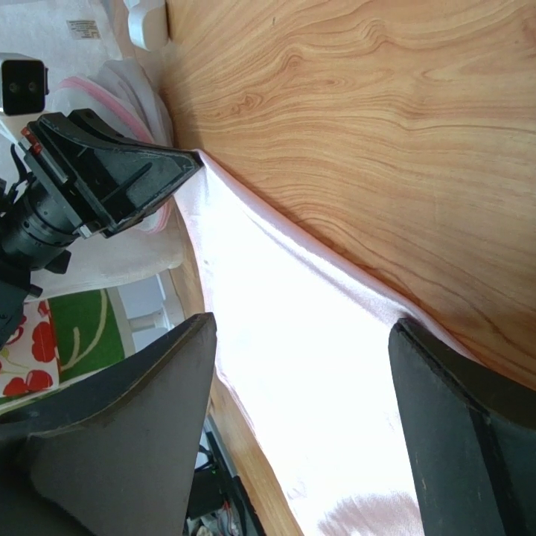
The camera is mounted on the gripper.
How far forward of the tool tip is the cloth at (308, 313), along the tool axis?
Estimated 46 mm.
